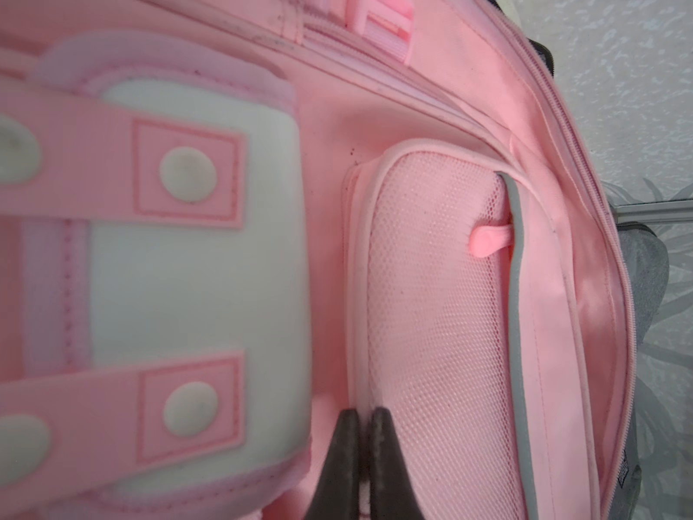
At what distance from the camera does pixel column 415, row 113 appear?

About 12.6 cm from the camera.

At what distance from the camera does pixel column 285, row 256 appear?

About 9.0 cm from the camera.

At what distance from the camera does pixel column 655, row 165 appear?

About 42.9 cm from the camera.

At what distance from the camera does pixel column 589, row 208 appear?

About 17.2 cm from the camera.

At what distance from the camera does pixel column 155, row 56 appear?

About 7.4 cm from the camera.

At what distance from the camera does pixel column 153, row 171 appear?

About 7.3 cm from the camera.

